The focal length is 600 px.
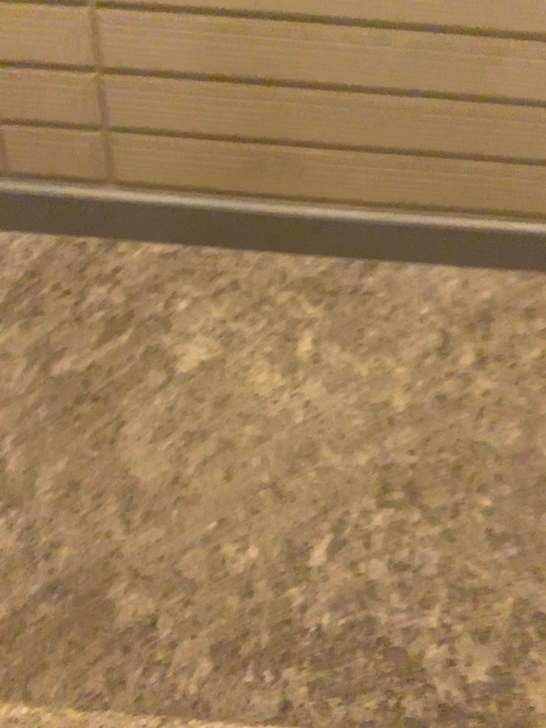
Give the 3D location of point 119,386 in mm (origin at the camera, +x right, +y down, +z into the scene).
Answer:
(-680, 136, 2697)

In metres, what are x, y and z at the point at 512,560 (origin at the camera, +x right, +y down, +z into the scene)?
(0.83, 0.71, 2.10)

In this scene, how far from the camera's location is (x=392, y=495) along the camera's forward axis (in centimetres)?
230

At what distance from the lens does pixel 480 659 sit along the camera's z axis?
5.96ft

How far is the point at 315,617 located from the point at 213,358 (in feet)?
4.45

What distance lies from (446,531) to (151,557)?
1.05 meters

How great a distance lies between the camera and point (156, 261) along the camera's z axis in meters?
3.58

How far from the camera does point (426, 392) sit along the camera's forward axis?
110 inches

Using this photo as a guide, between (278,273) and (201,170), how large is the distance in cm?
72

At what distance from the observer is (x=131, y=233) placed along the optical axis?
144 inches

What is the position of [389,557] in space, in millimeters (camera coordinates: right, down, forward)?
(404, 690, 2074)

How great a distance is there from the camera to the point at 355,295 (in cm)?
344

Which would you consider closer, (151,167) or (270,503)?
(270,503)

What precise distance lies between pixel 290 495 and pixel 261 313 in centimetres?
123

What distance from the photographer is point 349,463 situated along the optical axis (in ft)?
7.92

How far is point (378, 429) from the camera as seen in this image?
2.58 meters

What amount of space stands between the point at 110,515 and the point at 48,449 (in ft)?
1.41

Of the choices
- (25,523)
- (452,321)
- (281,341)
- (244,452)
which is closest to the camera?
(25,523)

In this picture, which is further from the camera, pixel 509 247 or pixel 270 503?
pixel 509 247

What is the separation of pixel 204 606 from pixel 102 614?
1.03 ft

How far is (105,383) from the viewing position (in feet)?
8.87

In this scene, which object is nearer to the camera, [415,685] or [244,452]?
[415,685]

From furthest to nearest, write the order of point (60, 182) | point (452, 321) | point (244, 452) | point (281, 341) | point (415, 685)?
point (60, 182), point (452, 321), point (281, 341), point (244, 452), point (415, 685)
